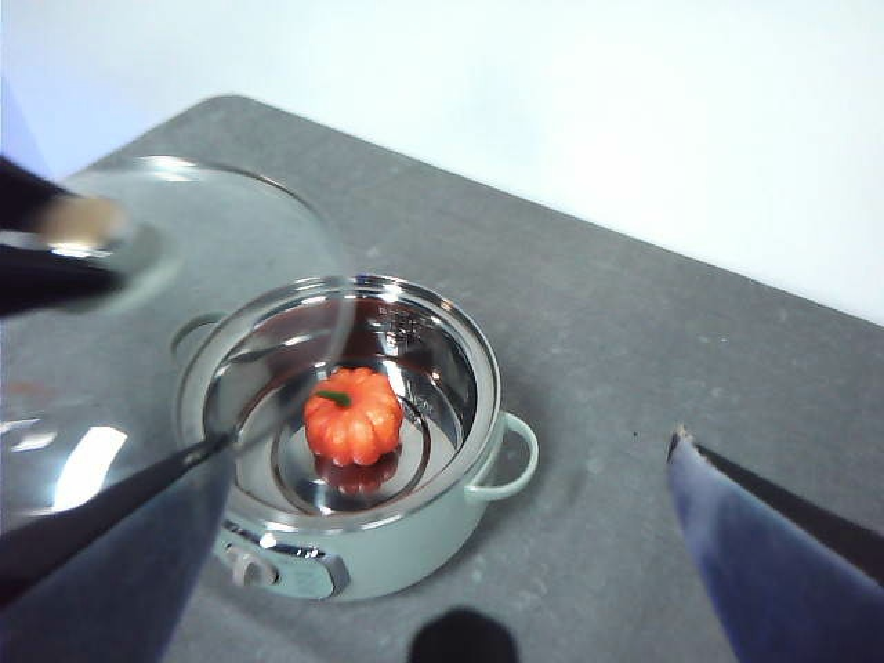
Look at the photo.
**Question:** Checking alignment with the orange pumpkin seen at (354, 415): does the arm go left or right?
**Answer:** left

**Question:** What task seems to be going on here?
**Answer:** A glass lid seems to be being moved on or off a pot with a pumpkin in it.

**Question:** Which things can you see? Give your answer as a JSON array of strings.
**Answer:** ["pale green pot", "orange pumpkin", "clear lid", "grey table", "gripper fingers"]

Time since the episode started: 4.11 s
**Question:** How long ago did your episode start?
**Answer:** It started 4.11 s ago.

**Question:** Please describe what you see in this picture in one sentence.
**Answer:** A small orange pumpkin sits inside an open pale green pot with a shiny metal interior on a grey table, with a clear lid at the left and gripper fingers at the edges of the view.

